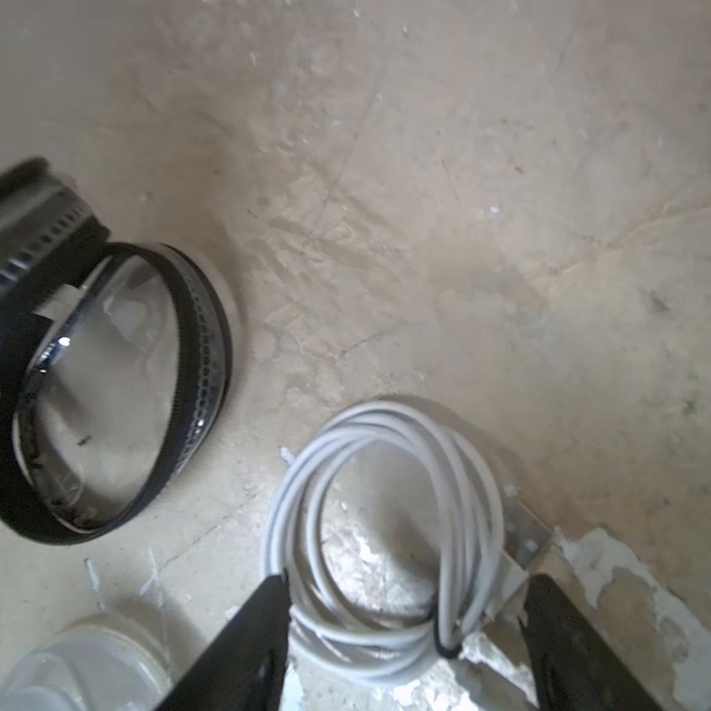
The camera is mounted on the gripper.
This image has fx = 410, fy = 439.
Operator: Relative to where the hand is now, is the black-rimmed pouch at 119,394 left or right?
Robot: Left
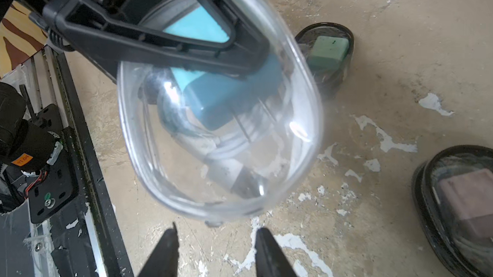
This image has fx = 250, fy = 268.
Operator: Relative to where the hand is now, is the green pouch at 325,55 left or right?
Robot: Right
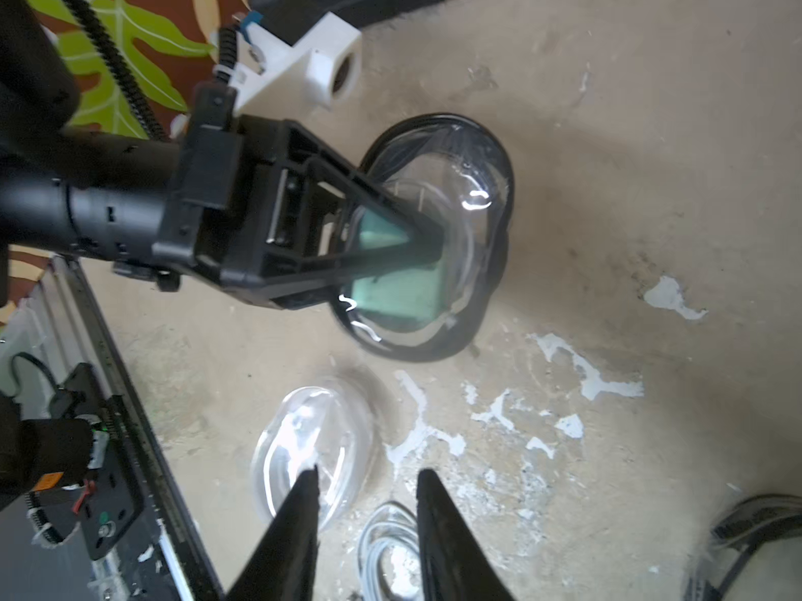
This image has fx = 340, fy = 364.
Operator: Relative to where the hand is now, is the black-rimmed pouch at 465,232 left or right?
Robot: Right
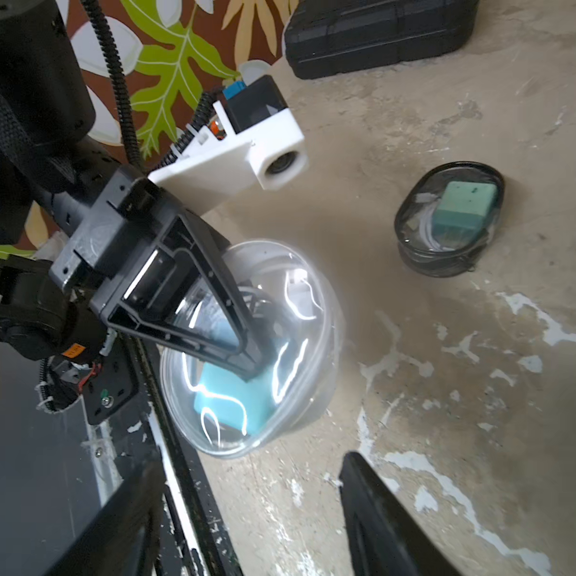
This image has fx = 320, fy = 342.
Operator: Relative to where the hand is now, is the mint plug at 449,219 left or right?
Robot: Right
